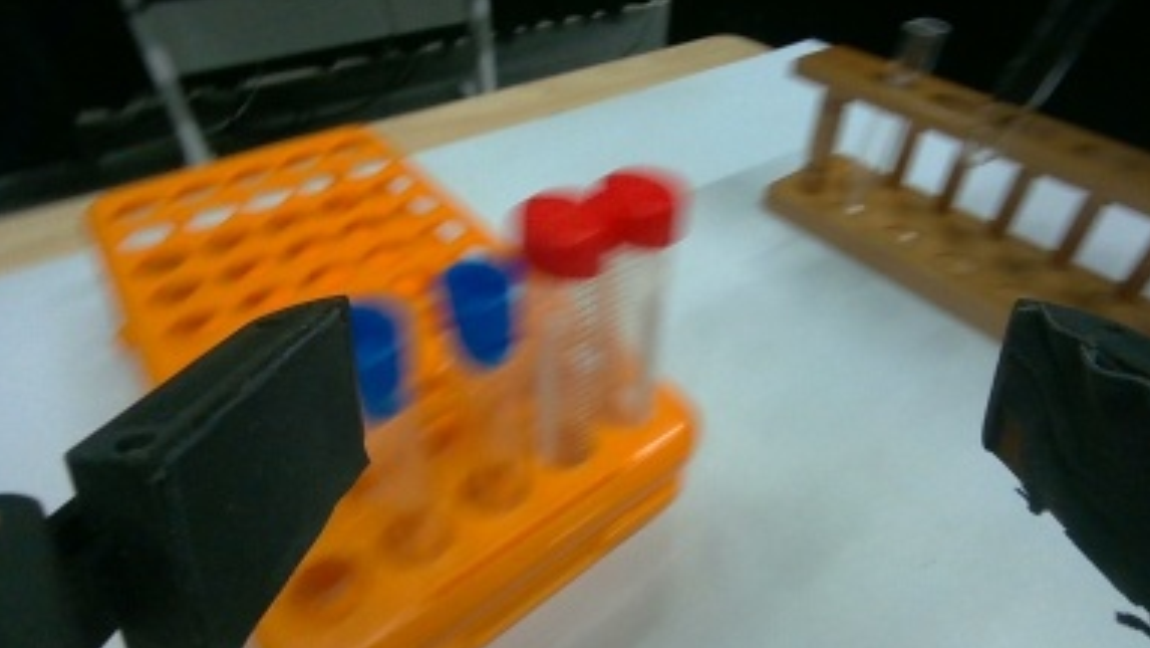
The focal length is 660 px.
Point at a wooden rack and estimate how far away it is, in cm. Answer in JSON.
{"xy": [946, 251], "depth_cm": 31.7}
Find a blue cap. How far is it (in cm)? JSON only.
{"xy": [477, 281], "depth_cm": 12.8}
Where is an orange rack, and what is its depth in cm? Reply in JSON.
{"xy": [311, 218], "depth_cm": 26.4}
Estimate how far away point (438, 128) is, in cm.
47.4
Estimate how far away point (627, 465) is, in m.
0.178
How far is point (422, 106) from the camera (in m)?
1.872
